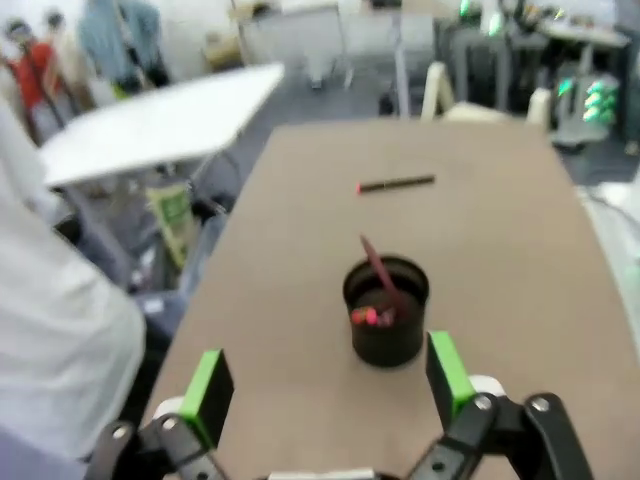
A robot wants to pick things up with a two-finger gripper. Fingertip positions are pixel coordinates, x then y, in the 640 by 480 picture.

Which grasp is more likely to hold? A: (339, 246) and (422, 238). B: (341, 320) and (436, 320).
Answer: B

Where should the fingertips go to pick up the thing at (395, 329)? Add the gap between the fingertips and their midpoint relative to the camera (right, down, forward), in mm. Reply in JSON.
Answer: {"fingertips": [[342, 307], [432, 302]], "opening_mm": 90, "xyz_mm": [63, 54, 352]}

